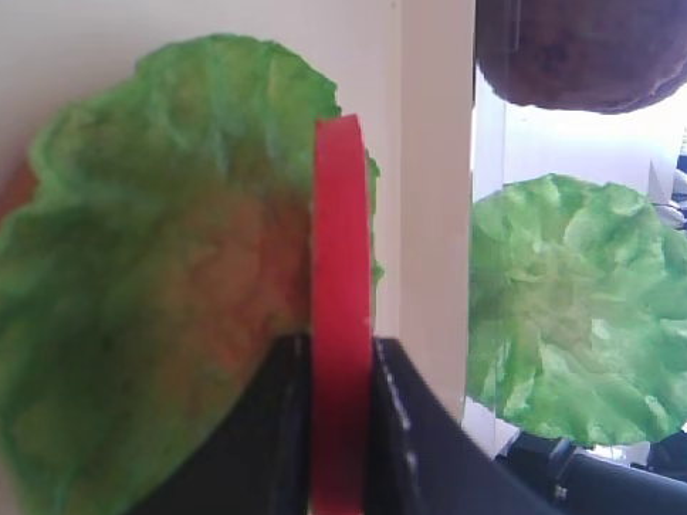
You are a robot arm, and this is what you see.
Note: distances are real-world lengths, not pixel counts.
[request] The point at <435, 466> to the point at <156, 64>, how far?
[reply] 91 mm
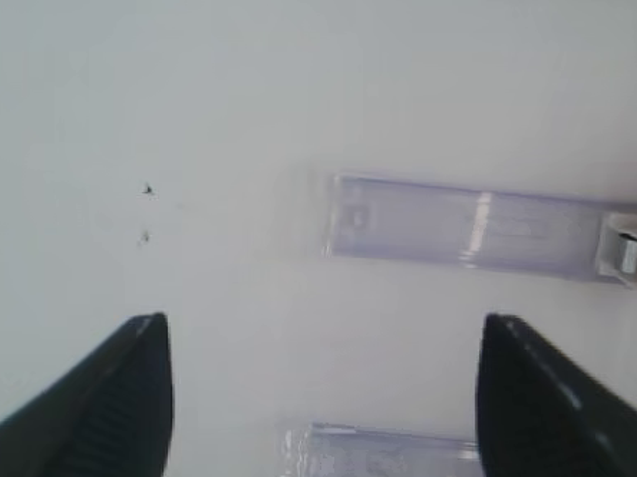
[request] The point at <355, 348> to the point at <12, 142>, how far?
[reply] 165 mm
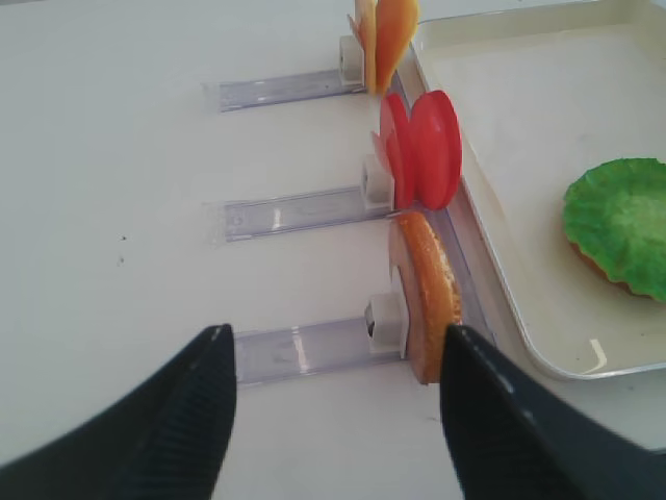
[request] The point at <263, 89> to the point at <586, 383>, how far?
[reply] 361 mm
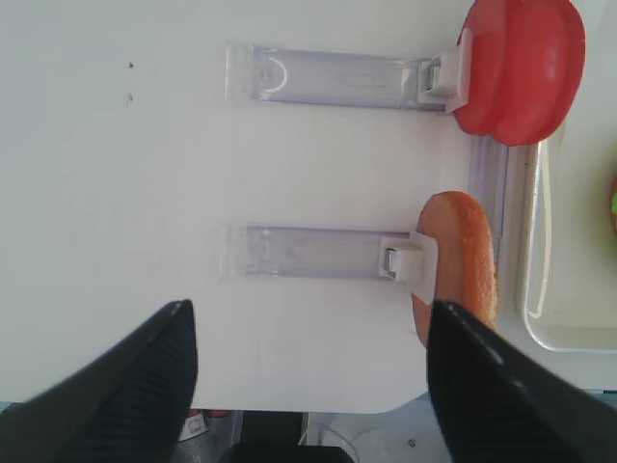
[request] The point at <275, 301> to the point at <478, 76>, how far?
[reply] 187 mm
